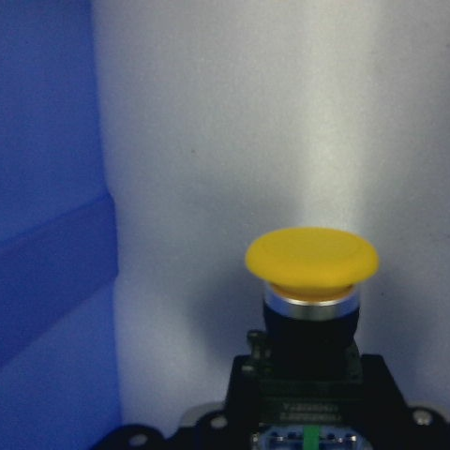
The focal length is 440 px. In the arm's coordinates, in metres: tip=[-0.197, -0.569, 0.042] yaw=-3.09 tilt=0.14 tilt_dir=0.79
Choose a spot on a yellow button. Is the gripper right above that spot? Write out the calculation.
Yellow button: at (309, 262)
Where the gripper would land: (307, 382)
Gap right in the picture: about 0.001 m
Gap up in the picture: about 0.052 m
Picture right, in the arm's axes = (cos(yaw), sin(yaw)) = (cos(-3.09), sin(-3.09)) = (-0.999, -0.052)
Picture up, in the arm's axes = (-sin(yaw), cos(yaw)) = (0.052, -0.999)
Move = gap right * picture right + gap up * picture up = 0.001 * (-0.999, -0.052) + 0.052 * (0.052, -0.999) = (0.002, -0.052) m
Goal = tip + move = (-0.197, -0.569) + (0.002, -0.052) = (-0.195, -0.621) m
Distance to move = sqrt(0.002^2 + (-0.052)^2) = 0.052 m
Lined up (within 0.02 m)? 0.052 >= 0.02, so no
